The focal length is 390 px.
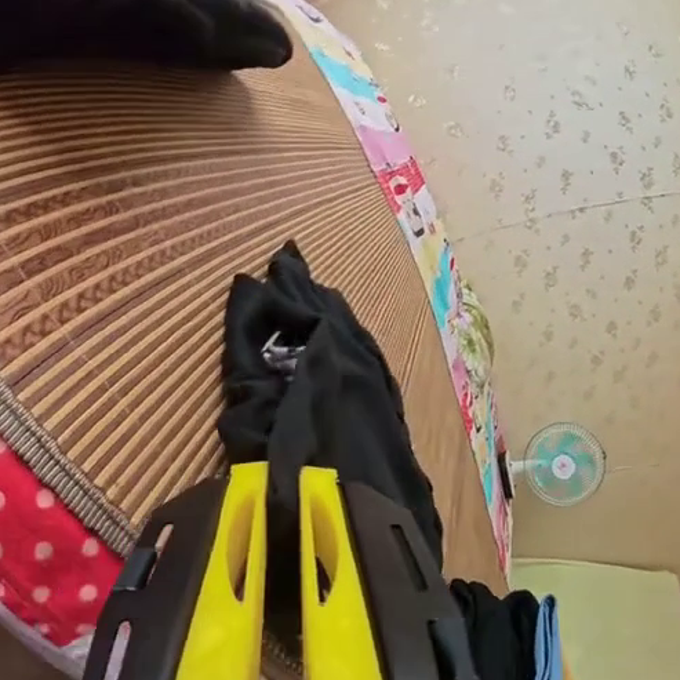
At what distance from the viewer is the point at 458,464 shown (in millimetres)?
812

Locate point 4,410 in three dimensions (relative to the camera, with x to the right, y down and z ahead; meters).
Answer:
(-0.127, 0.016, 0.113)

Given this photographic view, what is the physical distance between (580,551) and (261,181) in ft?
8.288

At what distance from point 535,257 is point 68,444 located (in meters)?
1.683

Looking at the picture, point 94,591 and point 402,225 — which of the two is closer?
point 94,591

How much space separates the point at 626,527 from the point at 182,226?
252.3 centimetres

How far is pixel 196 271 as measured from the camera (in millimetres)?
248

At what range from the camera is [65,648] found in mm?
103

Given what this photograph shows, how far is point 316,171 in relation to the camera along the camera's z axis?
1.708 ft

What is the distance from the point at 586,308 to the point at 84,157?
175.0cm

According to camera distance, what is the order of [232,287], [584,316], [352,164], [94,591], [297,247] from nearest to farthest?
[94,591]
[232,287]
[297,247]
[352,164]
[584,316]

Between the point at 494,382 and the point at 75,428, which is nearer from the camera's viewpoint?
the point at 75,428

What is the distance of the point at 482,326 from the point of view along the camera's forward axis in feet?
4.675

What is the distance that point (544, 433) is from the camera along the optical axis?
1.596m

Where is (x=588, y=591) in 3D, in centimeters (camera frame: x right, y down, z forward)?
(153.8, 129.9, 171.0)

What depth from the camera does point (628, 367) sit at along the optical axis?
151.1 centimetres

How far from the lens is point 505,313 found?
161.0 cm

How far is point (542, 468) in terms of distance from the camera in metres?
1.543

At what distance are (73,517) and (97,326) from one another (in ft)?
0.298

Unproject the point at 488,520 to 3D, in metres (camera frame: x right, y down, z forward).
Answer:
(0.470, 0.511, 1.051)

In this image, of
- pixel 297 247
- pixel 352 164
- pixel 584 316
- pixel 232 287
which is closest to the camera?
pixel 232 287

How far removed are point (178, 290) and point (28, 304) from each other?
0.096 metres

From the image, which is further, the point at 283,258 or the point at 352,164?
the point at 352,164
